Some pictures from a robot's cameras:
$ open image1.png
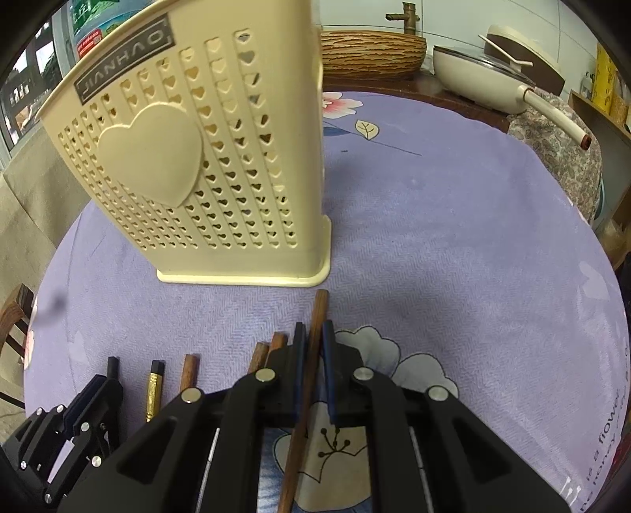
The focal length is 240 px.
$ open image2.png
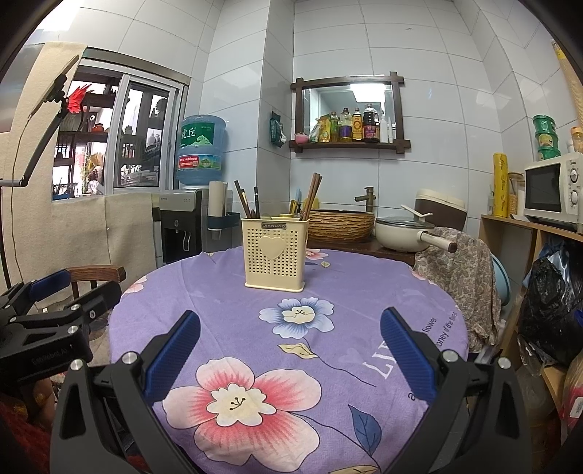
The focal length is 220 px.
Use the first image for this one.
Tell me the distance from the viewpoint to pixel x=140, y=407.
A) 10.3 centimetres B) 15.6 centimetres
A
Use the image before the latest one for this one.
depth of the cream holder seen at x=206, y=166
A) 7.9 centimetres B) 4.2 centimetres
A
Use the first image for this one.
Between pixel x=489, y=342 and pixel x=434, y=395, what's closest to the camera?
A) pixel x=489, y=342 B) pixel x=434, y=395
B
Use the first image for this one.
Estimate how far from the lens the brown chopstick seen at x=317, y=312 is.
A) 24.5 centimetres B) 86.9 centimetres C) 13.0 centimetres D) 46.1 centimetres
C
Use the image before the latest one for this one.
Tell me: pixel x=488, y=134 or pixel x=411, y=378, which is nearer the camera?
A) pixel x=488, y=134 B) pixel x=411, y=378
B
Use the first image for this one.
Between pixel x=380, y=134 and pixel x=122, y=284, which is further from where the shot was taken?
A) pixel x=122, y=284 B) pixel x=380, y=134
B
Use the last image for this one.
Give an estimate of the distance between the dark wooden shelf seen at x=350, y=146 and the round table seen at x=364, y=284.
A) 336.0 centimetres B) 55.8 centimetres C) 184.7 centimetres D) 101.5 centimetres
D
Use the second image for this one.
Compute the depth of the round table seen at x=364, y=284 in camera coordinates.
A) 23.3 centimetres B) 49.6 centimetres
B
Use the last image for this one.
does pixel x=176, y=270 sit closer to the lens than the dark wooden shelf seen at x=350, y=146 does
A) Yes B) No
A
